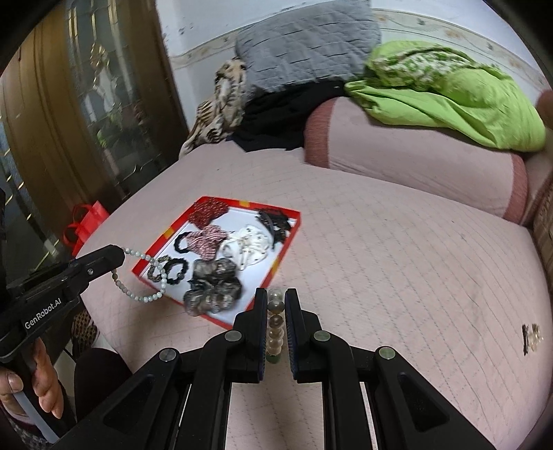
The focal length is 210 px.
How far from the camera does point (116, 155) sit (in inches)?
32.39

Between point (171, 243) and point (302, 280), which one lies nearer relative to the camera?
point (302, 280)

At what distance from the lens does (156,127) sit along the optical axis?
96.7cm

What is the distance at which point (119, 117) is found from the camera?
0.745m

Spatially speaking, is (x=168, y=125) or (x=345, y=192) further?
(x=168, y=125)

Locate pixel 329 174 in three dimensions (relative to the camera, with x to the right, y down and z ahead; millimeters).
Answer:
(161, -183, 576)

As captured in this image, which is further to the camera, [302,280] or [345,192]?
[345,192]

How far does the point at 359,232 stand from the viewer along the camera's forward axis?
0.397m

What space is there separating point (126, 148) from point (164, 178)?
0.444 m

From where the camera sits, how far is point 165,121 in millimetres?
993

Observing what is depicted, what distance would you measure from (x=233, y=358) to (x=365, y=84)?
0.760 m

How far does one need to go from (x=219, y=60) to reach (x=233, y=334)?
1.251 metres

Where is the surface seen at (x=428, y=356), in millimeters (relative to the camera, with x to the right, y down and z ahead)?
(221, 167, 207)

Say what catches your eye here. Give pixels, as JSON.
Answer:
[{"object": "pale bead bracelet", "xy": [144, 273]}, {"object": "clear trinket", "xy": [531, 336]}]

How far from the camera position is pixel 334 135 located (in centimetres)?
56.2

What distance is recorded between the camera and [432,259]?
1.046ft

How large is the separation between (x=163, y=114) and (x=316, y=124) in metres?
0.934

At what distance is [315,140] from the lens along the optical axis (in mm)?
609
